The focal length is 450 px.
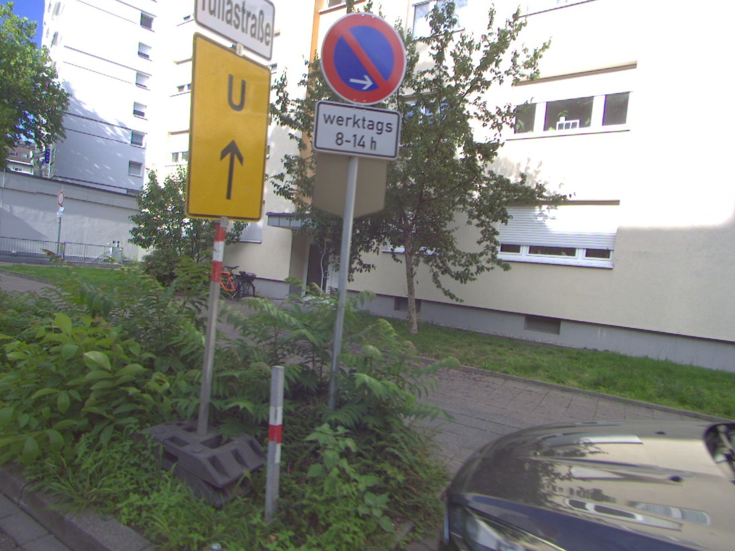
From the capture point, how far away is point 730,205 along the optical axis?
28.8 ft

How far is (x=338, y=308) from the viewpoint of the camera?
42.7ft

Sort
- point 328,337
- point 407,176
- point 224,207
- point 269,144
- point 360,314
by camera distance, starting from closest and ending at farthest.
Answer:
point 224,207, point 269,144, point 407,176, point 328,337, point 360,314

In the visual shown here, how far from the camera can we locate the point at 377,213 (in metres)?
3.39

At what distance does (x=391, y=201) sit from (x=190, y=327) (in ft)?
21.7

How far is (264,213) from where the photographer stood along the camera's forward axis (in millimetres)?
2956

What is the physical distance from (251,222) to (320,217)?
0.66 metres

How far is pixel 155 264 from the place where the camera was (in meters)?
13.5

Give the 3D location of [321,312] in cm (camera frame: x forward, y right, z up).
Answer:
(1163, -120, -91)

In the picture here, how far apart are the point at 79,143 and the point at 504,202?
4496cm

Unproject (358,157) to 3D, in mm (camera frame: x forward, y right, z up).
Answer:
(3124, -70, 775)

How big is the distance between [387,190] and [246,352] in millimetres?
4550

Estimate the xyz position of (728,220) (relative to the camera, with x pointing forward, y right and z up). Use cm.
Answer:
(880, 665, 96)

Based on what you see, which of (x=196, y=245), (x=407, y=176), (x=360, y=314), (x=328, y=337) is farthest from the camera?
(x=196, y=245)

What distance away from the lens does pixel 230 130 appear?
244 cm

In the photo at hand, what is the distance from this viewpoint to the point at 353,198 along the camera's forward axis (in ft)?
10.1

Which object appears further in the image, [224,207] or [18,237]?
[18,237]

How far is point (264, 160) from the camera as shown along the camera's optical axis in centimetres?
274

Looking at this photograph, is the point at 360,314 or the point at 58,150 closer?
the point at 360,314

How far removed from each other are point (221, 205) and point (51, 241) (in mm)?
28400

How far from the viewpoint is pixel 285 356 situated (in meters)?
6.75

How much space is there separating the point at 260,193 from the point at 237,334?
601 centimetres
